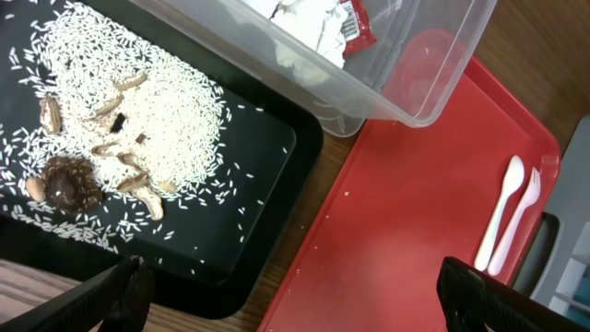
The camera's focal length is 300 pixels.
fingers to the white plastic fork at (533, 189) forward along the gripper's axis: 27.6 cm
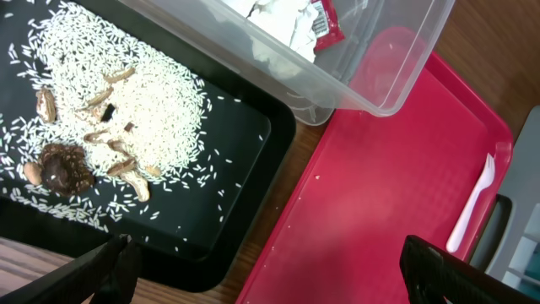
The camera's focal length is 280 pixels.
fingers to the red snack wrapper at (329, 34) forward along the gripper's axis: 24.2 cm
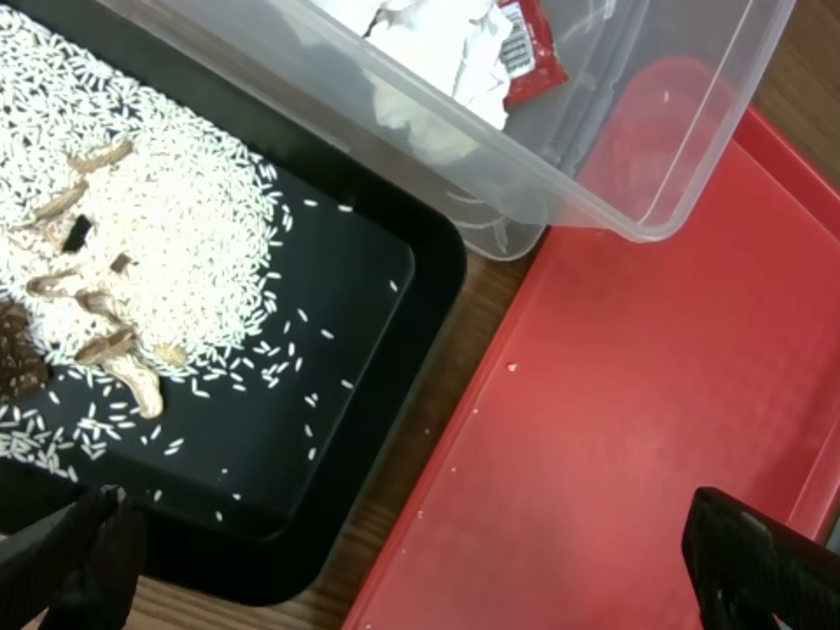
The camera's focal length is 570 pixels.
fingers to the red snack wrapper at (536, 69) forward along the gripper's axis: 24.4 cm
